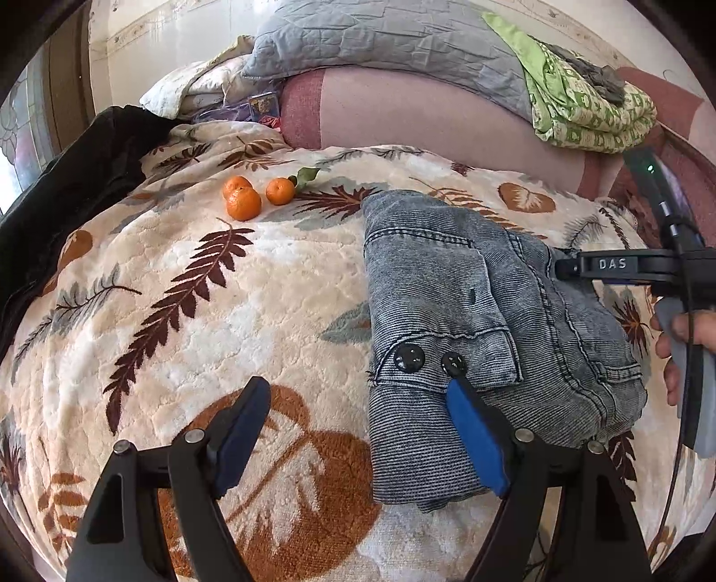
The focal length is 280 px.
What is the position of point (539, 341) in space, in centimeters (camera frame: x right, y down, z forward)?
(10.2, 1.9, 12.8)

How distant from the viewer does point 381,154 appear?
43.0cm

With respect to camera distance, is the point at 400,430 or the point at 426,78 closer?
the point at 400,430

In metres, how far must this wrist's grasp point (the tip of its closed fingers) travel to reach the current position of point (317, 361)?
0.04

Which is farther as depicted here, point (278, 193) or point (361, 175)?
point (361, 175)

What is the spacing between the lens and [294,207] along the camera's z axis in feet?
0.95

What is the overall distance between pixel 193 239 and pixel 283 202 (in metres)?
0.11

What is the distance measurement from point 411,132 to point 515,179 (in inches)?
8.81

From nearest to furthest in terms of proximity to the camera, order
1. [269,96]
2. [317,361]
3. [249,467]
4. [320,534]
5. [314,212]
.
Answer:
[320,534]
[249,467]
[317,361]
[314,212]
[269,96]

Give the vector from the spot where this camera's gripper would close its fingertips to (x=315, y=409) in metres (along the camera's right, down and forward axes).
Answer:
(-0.023, 0.023, 0.016)

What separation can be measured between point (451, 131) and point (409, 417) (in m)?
0.54

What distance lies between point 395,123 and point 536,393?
20.21 inches

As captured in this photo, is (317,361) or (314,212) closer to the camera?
(317,361)

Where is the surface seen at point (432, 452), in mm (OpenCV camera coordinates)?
(30, 57, 94)

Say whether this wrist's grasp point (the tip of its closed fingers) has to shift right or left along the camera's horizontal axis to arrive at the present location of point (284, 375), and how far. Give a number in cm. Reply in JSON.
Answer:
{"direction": "left", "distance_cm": 4.3}

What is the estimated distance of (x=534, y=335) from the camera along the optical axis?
129 mm

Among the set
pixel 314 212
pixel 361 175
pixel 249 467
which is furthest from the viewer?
pixel 361 175

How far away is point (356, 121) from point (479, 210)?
0.32m

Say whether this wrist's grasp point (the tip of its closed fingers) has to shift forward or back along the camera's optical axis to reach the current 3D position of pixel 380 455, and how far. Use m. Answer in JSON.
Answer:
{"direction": "back", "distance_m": 0.030}

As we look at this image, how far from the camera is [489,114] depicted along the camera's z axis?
1.308 feet

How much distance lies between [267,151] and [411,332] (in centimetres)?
46.4

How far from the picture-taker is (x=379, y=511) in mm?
110

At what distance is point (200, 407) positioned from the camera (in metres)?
0.14

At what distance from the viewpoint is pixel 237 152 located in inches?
14.86

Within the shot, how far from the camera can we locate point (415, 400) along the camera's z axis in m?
0.11

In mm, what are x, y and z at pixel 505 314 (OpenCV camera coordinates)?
(83, 4, 137)

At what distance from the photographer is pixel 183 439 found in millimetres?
65
